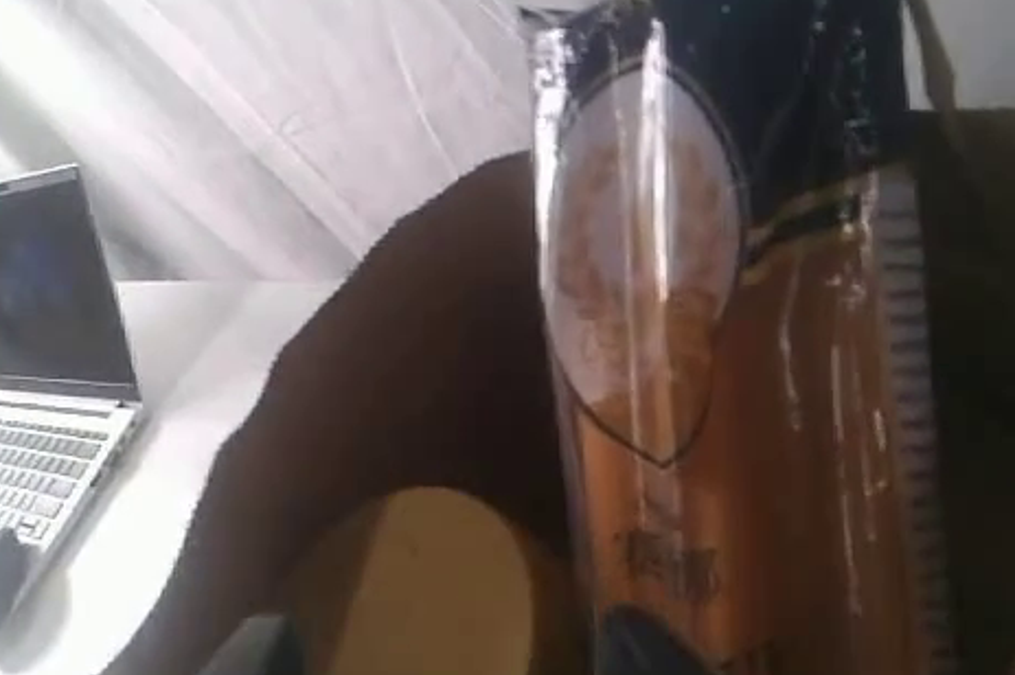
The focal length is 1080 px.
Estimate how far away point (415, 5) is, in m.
0.709
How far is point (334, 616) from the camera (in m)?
0.266
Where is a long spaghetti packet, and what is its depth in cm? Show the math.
Location: (733, 279)
Opposite edges: (558, 397), (928, 372)
Apparent size = √((928 − 558)² + (397 − 372)²) = 371 px
True size ≈ 6.6 cm
Distance = focal length × true size ÷ apparent size = 1080 × 6.6 ÷ 371 = 19.2 cm
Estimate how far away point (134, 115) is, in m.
1.024
